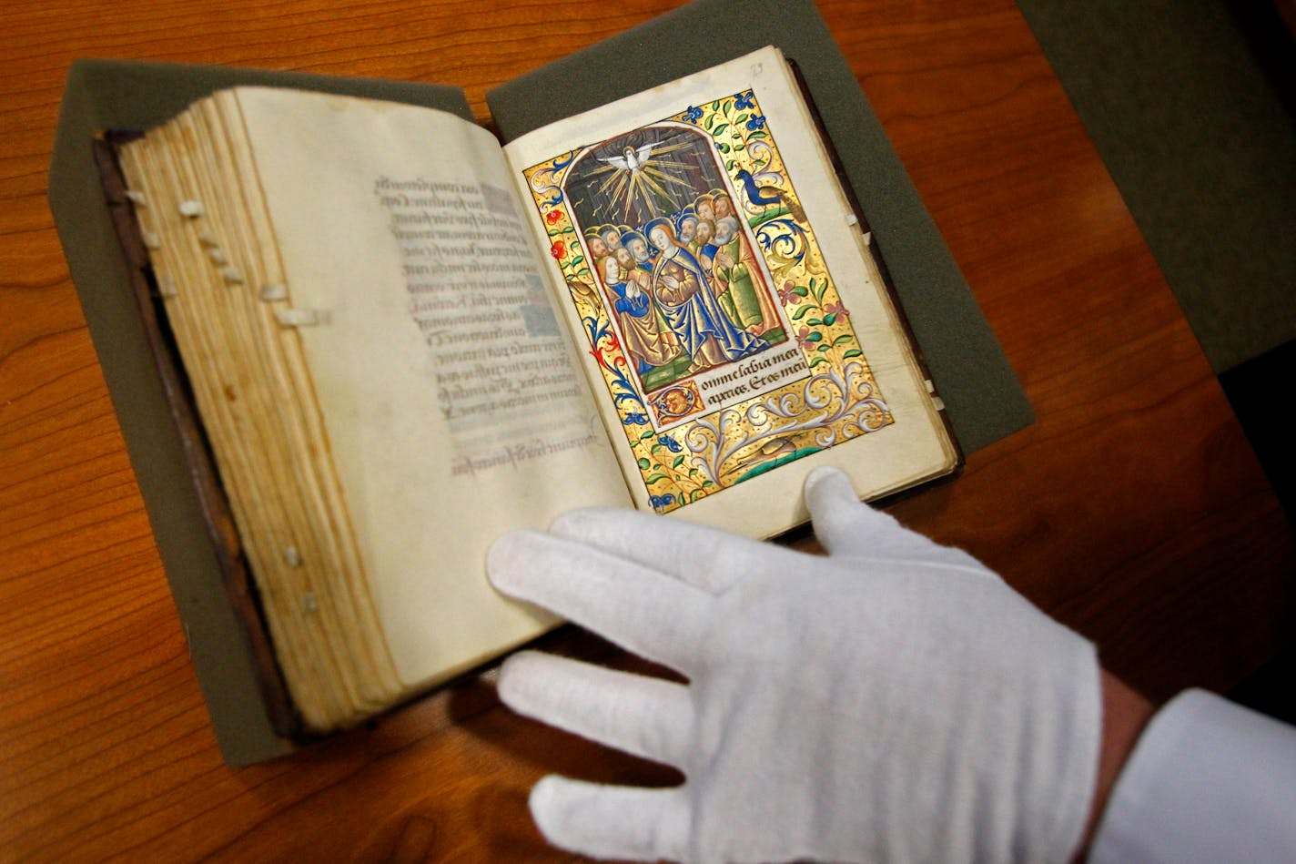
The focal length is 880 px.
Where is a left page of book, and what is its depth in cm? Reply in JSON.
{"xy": [411, 353], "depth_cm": 25.8}
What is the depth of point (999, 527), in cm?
35.6
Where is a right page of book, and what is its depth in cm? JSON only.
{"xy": [727, 301], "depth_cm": 32.8}
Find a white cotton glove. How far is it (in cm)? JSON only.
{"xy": [805, 693], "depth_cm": 25.4}
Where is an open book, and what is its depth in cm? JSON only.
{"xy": [508, 347], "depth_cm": 27.8}
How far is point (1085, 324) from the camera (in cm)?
38.5
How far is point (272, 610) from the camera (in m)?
0.239
